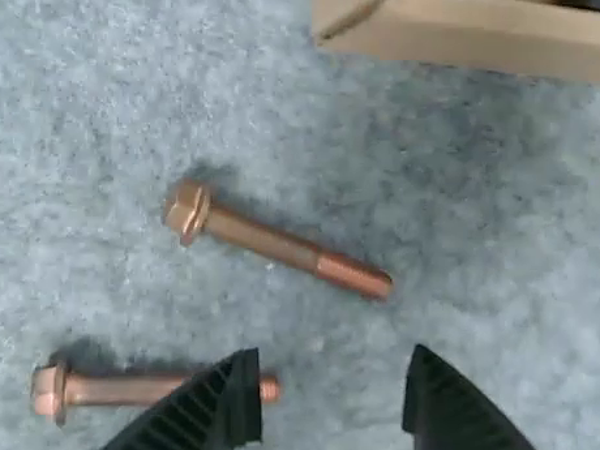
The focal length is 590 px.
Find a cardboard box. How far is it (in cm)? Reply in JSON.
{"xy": [509, 28], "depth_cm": 11.7}
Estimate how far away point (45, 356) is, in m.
0.183
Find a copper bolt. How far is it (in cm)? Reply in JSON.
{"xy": [193, 213], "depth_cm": 16.3}
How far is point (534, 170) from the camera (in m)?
0.195
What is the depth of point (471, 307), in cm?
20.4
